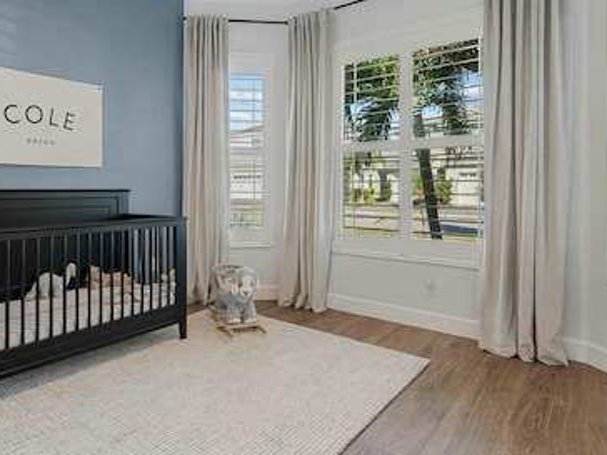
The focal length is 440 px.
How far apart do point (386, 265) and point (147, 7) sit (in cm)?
276

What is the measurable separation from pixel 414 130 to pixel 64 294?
2.59 meters

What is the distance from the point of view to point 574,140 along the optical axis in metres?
2.79

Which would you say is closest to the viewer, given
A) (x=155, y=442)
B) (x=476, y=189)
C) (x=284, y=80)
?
(x=155, y=442)

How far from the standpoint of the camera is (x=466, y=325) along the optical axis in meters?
3.25

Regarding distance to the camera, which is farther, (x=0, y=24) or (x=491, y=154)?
(x=491, y=154)

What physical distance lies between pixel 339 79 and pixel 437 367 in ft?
7.31

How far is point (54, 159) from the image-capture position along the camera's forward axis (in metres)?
2.62

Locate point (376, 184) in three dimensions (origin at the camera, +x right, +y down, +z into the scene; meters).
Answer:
(0.53, -0.36, 3.55)

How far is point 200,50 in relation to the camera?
350cm

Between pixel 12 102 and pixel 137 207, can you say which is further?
pixel 137 207

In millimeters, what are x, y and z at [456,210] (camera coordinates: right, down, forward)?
(1000, -137, 3236)

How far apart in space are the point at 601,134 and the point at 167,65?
2955 mm

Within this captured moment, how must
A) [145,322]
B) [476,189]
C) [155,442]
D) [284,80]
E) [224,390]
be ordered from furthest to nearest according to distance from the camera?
[284,80], [476,189], [145,322], [224,390], [155,442]

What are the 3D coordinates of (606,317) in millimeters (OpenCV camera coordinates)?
(1599, 462, 2784)

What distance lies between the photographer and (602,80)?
266 cm

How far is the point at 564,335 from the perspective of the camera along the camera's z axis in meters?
2.94

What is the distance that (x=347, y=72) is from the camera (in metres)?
3.60

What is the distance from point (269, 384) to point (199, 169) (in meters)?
1.95

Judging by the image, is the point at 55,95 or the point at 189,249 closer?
the point at 55,95

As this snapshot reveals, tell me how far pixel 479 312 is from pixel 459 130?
119 cm

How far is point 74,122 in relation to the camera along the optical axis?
2724mm

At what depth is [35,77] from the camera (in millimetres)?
2465
